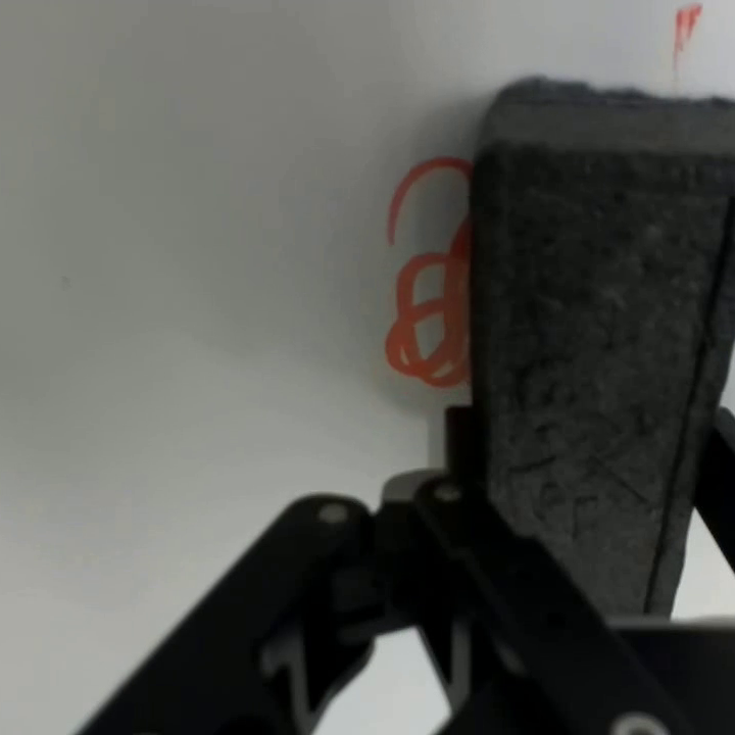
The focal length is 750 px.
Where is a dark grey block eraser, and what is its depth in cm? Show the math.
Pixel: (605, 305)
Endpoints: (469, 324), (728, 368)
Size in the image = sqrt((728 - 469)^2 + (368 - 324)^2) = 263 px
True size: about 4.8 cm
Depth = focal length * true size / size in the image = 750 * 4.8 / 263 = 13.7 cm
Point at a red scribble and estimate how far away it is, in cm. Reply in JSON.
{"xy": [430, 327], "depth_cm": 16.6}
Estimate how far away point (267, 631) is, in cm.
9.1
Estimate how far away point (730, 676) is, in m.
0.087
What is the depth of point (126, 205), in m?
0.156
